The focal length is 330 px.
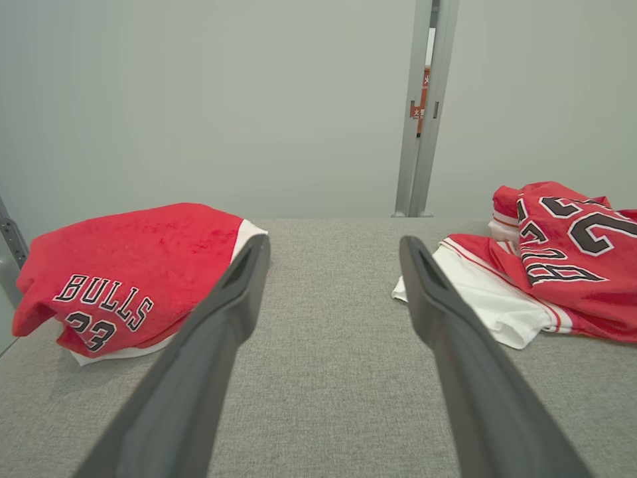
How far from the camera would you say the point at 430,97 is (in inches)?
26.17

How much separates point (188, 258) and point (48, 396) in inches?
5.70

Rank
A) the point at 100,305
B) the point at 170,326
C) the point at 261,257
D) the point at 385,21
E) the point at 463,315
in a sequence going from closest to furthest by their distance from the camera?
the point at 463,315 → the point at 261,257 → the point at 100,305 → the point at 170,326 → the point at 385,21

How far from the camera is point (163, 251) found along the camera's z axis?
30.5 cm

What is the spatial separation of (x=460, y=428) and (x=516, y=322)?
253mm

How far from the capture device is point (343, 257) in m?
0.375

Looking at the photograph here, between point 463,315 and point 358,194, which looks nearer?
point 463,315

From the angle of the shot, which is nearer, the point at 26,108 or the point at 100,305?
the point at 100,305

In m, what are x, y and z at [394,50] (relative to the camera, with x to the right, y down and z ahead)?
(0.151, -0.373, 0.620)

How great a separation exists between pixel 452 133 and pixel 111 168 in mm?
769

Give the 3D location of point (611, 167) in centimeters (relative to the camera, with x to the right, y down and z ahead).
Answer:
(69.8, -17.0, 73.1)

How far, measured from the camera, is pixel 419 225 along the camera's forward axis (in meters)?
0.455

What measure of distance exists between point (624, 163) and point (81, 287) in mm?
1046

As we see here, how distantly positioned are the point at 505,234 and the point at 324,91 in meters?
0.458

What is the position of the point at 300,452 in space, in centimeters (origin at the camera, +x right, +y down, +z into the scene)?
(-1.1, 13.1, 20.0)

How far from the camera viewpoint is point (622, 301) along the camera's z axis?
0.256m

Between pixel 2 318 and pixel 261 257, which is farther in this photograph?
pixel 2 318

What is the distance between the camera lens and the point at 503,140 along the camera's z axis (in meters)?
0.703

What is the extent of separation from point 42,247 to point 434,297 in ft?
0.994

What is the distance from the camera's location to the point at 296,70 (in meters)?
0.636

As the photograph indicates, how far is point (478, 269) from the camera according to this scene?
336mm

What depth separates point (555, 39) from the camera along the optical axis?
1.988ft

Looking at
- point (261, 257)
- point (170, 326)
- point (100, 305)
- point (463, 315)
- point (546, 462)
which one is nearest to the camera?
point (546, 462)
